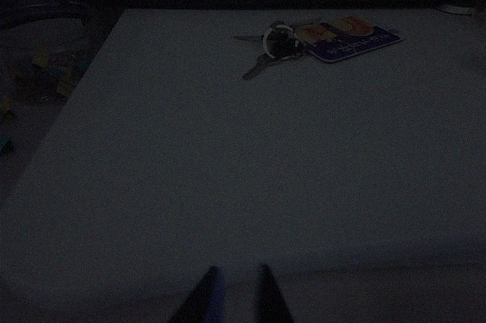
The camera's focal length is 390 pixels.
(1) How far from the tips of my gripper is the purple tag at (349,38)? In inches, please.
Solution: 12.6 inches
